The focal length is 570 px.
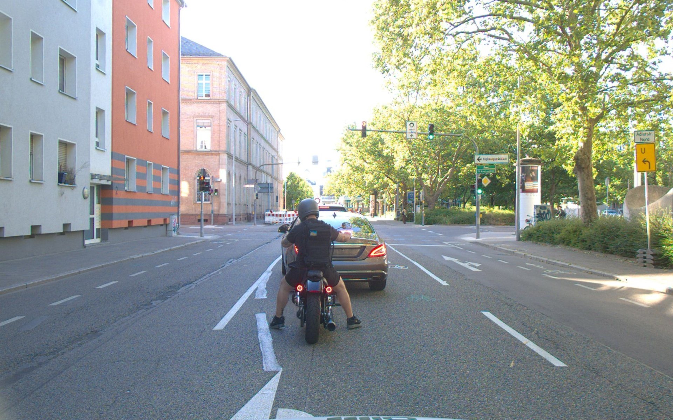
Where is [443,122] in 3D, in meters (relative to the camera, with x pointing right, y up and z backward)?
(8.79, 6.95, -49.15)

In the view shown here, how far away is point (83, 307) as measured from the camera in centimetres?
898

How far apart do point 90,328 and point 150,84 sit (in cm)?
2088

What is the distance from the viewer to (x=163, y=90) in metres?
28.2

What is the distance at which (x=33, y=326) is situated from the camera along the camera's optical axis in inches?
296

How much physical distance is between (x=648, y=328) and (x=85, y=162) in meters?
17.6

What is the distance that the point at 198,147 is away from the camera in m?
48.5

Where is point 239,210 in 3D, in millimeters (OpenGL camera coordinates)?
(-9998, -375, -55248)

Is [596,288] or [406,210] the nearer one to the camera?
[596,288]

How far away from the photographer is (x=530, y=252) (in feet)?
66.2

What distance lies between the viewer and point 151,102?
26404 millimetres

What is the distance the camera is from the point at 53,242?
17.5 m

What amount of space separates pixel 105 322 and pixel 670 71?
21.0 metres

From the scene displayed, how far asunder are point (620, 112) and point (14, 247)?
66.7 ft

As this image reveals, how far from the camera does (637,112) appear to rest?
2165 centimetres

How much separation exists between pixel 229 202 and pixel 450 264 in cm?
3695

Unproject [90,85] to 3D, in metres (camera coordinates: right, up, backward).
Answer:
(-8.77, 4.04, -19.76)

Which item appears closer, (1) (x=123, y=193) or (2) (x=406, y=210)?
(1) (x=123, y=193)

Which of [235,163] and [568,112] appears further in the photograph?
[235,163]

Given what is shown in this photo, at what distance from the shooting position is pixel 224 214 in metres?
48.0

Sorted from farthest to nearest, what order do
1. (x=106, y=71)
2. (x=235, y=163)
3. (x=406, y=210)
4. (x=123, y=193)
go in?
(x=406, y=210) → (x=235, y=163) → (x=123, y=193) → (x=106, y=71)

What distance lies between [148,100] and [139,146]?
2.46 meters

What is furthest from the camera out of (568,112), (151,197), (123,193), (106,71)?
(151,197)
